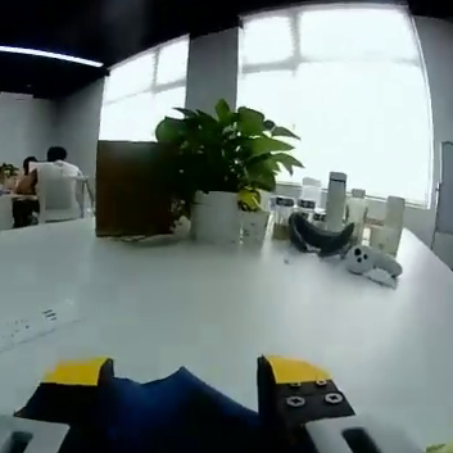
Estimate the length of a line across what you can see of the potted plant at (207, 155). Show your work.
True size ≈ 30.9 cm
Endpoints: (164, 119), (256, 197)
Size in the image = √((256 − 164)² + (197 − 119)²) = 121 px
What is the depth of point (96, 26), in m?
2.346
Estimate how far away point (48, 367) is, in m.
0.196
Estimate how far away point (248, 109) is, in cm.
57.0
